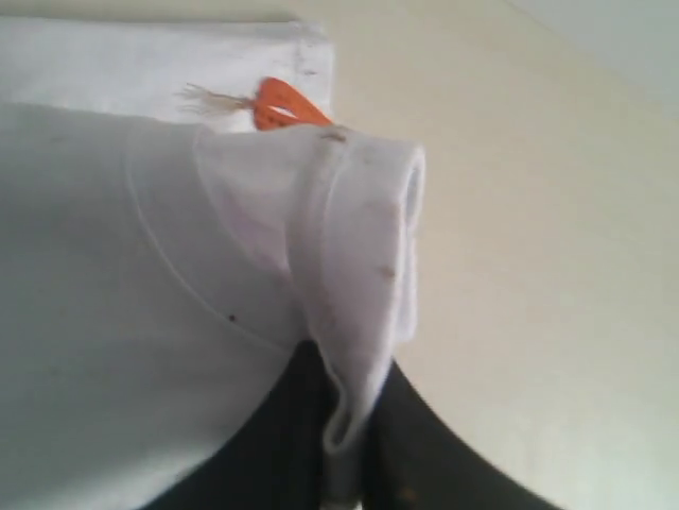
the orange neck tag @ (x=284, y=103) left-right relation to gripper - Left.
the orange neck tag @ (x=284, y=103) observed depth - 28.4 centimetres.
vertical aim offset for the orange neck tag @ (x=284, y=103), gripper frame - 4.1 centimetres up.
